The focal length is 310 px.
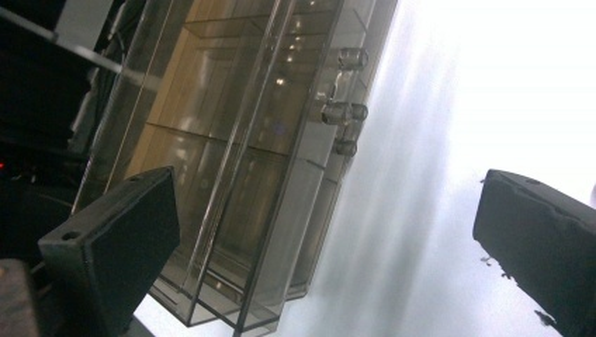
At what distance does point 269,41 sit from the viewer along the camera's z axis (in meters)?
0.14

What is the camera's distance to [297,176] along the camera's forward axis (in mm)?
130

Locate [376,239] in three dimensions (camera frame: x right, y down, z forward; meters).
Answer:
(0.051, 0.046, 0.199)

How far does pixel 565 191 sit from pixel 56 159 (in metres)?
1.62

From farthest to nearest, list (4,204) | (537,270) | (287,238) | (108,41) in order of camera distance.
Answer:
(108,41)
(4,204)
(287,238)
(537,270)

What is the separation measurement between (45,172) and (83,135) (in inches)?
8.76

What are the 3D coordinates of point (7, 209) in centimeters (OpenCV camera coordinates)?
(-106.9, 15.1, 111.7)

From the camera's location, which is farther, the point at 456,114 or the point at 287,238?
the point at 456,114

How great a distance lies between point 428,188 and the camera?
7.47 inches

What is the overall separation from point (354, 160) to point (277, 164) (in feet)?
0.27

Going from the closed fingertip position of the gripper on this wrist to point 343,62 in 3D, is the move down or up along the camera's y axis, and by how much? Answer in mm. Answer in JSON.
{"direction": "up", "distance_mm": 54}

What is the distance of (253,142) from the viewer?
0.14 m

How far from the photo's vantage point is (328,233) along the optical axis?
0.711 feet

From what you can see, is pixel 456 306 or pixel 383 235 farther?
pixel 383 235

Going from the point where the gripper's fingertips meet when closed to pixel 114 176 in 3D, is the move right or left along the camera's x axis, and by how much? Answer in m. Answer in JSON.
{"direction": "left", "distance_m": 0.129}

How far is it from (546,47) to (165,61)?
0.23 m

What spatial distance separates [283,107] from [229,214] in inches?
2.21

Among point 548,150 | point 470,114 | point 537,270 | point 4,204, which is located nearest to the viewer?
point 537,270

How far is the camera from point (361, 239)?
20.4cm

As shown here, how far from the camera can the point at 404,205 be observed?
19.5cm

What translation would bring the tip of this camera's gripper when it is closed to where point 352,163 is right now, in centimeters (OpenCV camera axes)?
(2.9, -1.1, 10.5)

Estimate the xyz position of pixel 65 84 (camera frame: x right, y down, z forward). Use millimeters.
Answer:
(-1023, -369, 1329)

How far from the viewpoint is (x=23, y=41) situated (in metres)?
1.20

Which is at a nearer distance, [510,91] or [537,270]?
[537,270]

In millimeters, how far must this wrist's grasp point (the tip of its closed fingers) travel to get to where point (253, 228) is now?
53

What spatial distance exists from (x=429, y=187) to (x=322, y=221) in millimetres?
72

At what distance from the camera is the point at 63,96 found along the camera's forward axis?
1.33m
